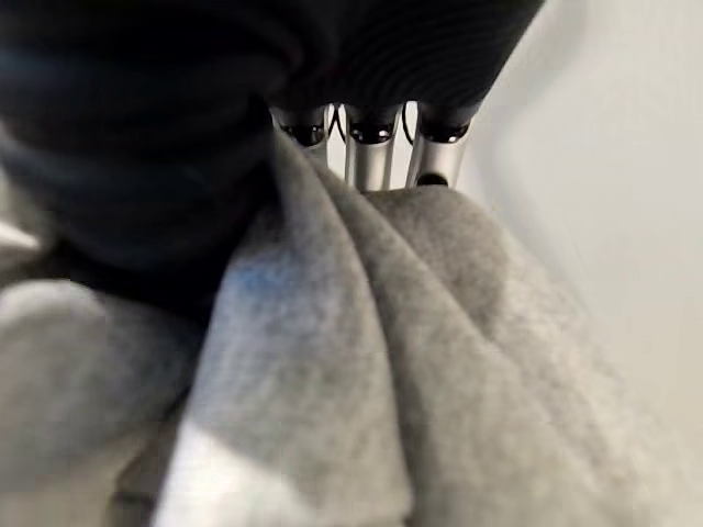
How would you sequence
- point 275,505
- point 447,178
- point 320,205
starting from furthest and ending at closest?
point 447,178 → point 320,205 → point 275,505

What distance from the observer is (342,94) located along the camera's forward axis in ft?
0.259

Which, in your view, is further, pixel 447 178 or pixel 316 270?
pixel 447 178

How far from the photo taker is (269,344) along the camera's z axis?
56mm

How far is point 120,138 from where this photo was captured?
5.1 cm

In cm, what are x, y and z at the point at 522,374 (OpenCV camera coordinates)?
(3.5, 1.8, 6.4)

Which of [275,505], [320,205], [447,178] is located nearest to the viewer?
[275,505]

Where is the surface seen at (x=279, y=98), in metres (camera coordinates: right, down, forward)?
(-0.013, -0.042, 0.080)

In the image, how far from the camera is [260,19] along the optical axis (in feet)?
0.151

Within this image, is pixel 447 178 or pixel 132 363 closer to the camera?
pixel 132 363

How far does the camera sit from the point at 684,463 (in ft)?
0.210

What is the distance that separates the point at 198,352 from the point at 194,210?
2.8 centimetres

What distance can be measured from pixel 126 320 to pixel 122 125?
0.108 ft

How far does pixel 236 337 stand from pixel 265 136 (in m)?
0.036

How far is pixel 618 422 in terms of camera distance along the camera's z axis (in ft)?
0.210

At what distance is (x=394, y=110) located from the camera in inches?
4.38

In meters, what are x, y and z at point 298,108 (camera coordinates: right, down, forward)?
(-0.009, -0.042, 0.085)

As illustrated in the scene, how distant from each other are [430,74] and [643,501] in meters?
0.087

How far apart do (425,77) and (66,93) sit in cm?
6.5

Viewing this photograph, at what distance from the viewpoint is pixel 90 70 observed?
0.044m

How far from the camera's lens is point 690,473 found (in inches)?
2.46

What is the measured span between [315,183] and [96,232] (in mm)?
41

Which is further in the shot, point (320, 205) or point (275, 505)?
point (320, 205)
